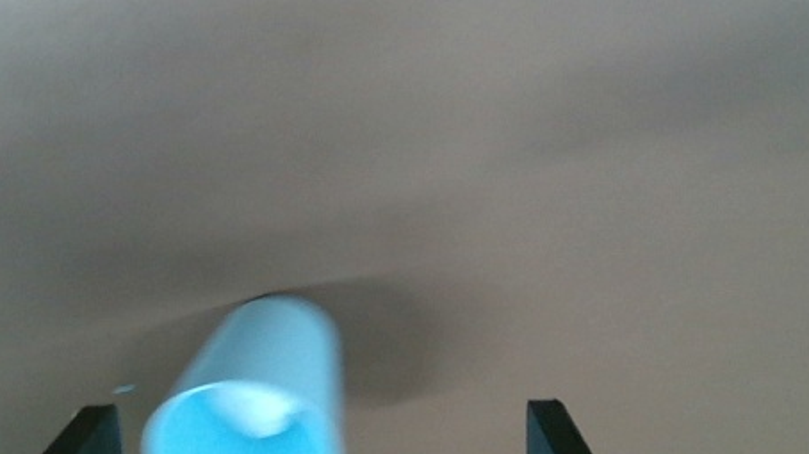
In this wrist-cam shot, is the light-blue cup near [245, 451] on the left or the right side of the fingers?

left

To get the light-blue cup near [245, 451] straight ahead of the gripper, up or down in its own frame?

down

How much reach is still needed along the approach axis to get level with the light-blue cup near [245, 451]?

0.129m

